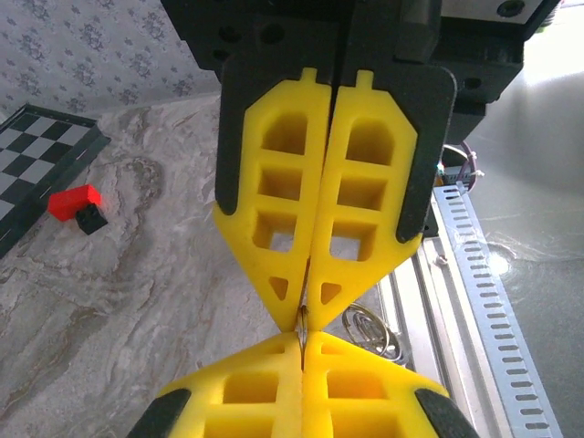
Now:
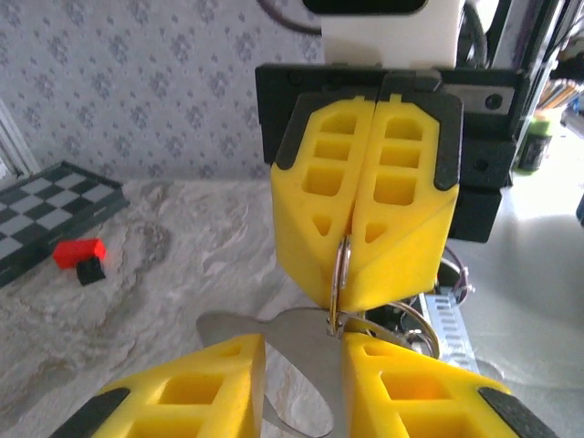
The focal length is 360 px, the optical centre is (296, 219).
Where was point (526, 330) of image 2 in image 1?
[538, 208]
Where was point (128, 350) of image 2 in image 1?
[149, 289]
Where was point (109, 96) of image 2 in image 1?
[48, 16]
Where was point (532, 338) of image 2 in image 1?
[543, 214]
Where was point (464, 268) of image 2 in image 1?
[472, 153]
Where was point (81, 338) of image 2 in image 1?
[102, 285]
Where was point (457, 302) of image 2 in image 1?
[466, 189]
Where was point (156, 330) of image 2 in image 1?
[171, 266]
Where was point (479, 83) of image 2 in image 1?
moved
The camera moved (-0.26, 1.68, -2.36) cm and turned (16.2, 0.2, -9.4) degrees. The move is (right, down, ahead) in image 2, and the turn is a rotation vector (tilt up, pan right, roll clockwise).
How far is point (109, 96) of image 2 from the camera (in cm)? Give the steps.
Match in image 1: (48, 16)
Lens distortion: small
With the camera's turn undone = (48, 16) rotated by (-16.2, -0.2, 9.4) degrees = (100, 102)
Parallax in x = 100 - 109 = -9 px, too small to triangulate
Depth by eye ≈ 70.0 cm
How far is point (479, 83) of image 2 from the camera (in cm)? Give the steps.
Match in image 1: it moved, so can't triangulate
Depth by eye ≈ 13.0 cm
